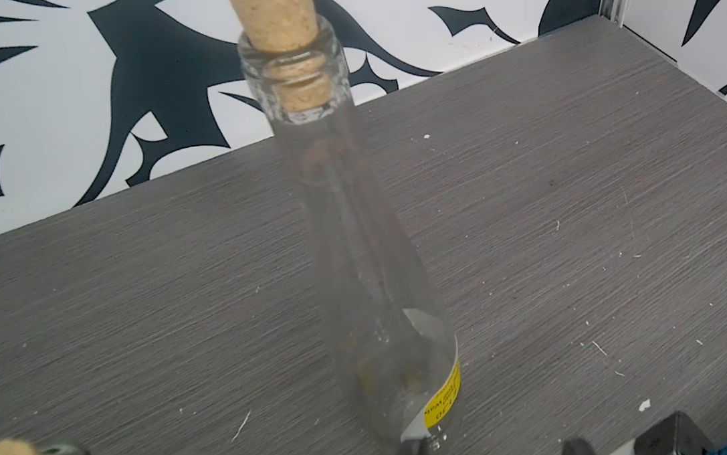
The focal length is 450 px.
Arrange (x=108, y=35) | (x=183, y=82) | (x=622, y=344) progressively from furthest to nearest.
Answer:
(x=183, y=82) > (x=108, y=35) > (x=622, y=344)

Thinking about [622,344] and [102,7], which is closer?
[622,344]

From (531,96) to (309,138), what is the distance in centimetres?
52.6

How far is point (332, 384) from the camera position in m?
0.416

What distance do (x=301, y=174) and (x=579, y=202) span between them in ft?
1.320

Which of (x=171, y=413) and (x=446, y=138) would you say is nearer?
(x=171, y=413)

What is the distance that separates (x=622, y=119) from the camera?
532 mm

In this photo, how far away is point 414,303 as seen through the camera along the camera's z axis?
0.755ft

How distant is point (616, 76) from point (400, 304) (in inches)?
22.04

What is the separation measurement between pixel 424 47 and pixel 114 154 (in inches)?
15.93

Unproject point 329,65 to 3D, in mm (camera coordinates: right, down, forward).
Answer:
(-9, -46, 143)

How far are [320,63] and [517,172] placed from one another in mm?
425

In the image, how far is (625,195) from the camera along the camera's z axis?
0.460 m

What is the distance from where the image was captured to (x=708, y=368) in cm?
33.4

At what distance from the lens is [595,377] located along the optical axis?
0.357m

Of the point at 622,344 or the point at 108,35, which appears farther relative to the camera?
the point at 108,35

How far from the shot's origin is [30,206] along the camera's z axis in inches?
24.71

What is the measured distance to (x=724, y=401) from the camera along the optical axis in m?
0.316

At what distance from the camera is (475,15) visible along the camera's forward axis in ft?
2.121

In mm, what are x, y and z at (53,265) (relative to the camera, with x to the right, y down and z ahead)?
(-302, 35, 570)

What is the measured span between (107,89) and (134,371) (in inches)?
11.26

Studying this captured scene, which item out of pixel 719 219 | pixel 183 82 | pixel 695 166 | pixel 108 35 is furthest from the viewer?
pixel 183 82

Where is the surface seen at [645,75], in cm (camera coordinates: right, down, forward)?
(41.3, -21.2, 57.6)
